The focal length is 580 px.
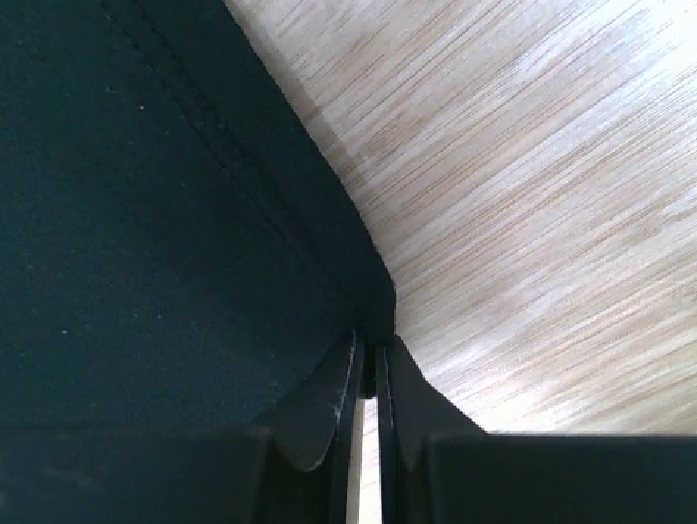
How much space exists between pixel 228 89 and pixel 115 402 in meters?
0.107

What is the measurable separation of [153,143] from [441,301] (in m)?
0.076

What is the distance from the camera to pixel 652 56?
0.349 ft

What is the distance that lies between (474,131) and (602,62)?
0.027 meters

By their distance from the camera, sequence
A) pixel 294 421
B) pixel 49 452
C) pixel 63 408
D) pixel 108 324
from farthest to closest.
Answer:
pixel 63 408 → pixel 108 324 → pixel 294 421 → pixel 49 452

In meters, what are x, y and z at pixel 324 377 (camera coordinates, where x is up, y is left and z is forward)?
(-0.022, 0.005, 0.109)

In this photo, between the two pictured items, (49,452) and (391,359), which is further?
(391,359)

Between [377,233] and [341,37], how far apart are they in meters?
0.043

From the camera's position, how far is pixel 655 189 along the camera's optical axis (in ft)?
0.390

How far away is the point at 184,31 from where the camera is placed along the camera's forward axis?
0.117 m

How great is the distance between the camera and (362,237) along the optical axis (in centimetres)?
13.4

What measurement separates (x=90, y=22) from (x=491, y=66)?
0.080 metres

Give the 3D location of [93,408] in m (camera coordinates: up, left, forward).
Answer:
(-0.045, 0.079, 0.180)

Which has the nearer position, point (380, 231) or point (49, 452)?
point (49, 452)

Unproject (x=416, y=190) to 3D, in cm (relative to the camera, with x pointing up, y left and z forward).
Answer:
(1.6, -1.5, 12.7)

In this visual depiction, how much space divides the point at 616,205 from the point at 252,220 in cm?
8.2

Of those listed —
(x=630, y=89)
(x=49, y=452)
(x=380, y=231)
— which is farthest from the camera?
(x=380, y=231)

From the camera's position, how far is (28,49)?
12.4cm

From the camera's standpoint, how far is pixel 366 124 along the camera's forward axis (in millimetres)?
121

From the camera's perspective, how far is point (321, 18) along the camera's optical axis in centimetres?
11.2

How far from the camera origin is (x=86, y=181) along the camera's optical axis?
0.138 meters

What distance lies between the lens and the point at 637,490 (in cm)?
3.1

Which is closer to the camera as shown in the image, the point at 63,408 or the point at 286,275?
the point at 286,275
